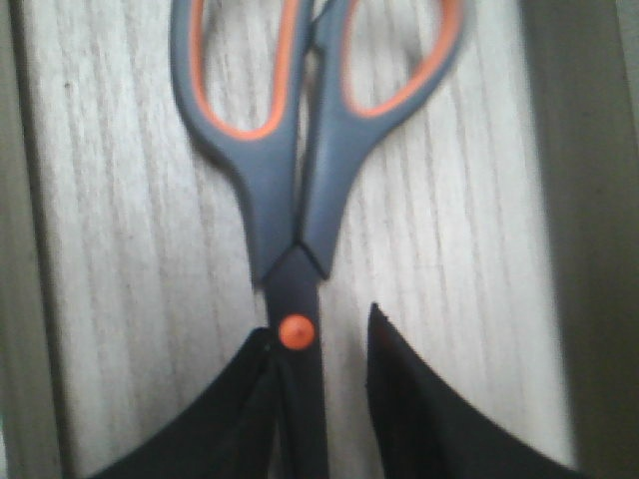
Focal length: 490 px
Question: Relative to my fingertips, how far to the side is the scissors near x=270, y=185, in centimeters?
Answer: left by 1.7 cm

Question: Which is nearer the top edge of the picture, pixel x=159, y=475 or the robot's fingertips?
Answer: the robot's fingertips

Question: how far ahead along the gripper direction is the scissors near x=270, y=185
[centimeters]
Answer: 4.3 cm

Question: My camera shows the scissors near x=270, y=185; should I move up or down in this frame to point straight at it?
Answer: up

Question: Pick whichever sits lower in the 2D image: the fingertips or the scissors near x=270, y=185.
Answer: the fingertips

